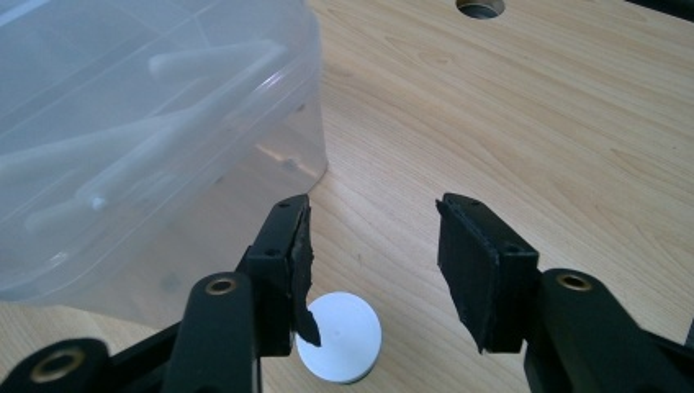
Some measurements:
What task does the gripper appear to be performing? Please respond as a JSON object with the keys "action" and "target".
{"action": "reaching to grasp", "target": "round white object"}
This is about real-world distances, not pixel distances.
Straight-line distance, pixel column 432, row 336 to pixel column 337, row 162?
14.1 cm
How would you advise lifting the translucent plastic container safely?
Support both sides and keep it level
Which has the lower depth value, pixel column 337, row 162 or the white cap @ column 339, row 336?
the white cap @ column 339, row 336
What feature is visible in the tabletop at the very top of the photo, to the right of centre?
A round hole
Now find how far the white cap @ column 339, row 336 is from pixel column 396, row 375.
6.3 cm
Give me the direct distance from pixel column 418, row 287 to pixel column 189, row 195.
14.7 cm
